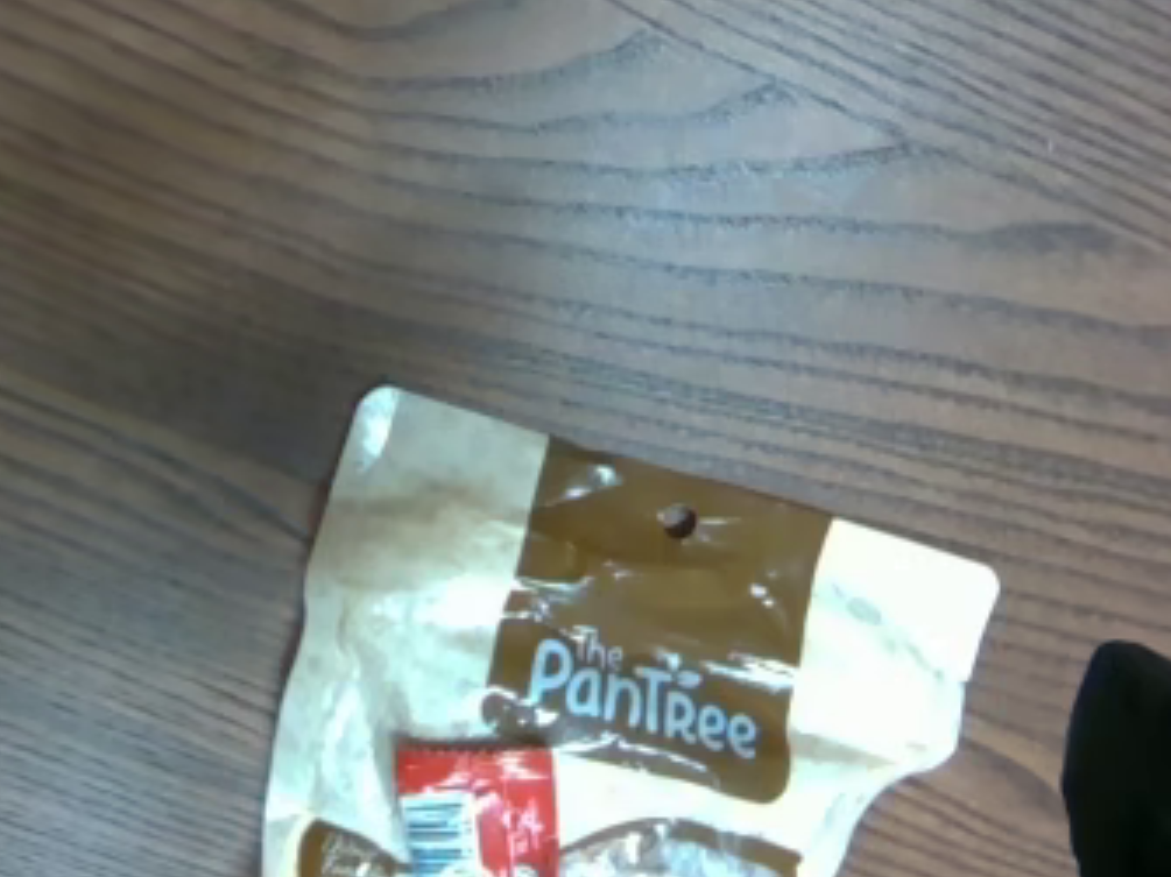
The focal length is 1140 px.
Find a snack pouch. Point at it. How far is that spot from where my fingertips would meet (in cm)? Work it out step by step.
Where the fingertips would meet: at (440, 708), depth ≈ 9.5 cm
Snack pouch: at (613, 634), depth ≈ 25.0 cm
Ahead = object depth − fingertip depth = 25.0 − 9.5 = 15.5 cm
Right of the fingertips ≈ 3.7 cm
Down from the fingertips ≈ 3.8 cm
Total distance = √(ahead² + right² + down²) = √(15.5² + 3.7² + 3.8²) = 16.4 cm
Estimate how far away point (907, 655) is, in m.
0.264
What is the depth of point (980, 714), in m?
0.277
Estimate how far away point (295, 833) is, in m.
0.262
